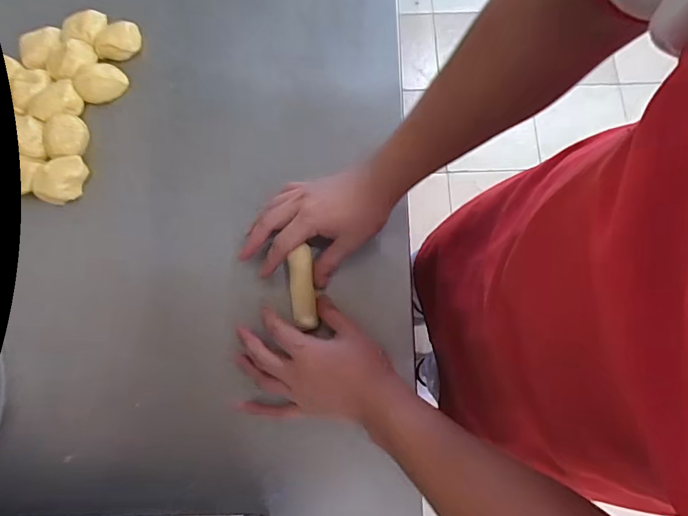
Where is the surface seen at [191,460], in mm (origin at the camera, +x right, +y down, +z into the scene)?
(-159, 212, 475)

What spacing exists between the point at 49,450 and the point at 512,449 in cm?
47.1

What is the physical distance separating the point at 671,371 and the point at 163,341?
0.471 meters

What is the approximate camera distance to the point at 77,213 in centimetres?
53.1

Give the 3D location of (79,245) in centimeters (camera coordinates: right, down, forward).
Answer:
(-30.5, -1.4, 52.2)

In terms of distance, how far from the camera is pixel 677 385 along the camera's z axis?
0.192 meters

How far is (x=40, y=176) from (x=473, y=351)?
1.709ft

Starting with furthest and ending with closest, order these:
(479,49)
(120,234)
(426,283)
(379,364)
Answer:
(426,283) > (120,234) > (379,364) > (479,49)

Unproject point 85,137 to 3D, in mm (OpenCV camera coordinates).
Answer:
(-310, -145, 544)

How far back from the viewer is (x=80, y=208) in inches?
21.14

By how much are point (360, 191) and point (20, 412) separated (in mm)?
427

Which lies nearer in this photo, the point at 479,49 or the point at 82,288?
the point at 479,49

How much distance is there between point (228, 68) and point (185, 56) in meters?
0.053

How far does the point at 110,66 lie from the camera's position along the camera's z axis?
0.553m

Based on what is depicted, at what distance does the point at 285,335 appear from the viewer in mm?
438

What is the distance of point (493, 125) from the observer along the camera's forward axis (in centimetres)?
39.3

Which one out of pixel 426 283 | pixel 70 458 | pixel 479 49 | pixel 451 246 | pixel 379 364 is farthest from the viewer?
pixel 426 283

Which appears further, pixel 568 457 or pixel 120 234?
pixel 120 234

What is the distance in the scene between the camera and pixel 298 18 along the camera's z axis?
59.6 cm

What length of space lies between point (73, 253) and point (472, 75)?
464mm

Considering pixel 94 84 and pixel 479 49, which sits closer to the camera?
pixel 479 49

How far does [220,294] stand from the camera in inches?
20.85

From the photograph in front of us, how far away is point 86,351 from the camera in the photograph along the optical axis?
1.644ft
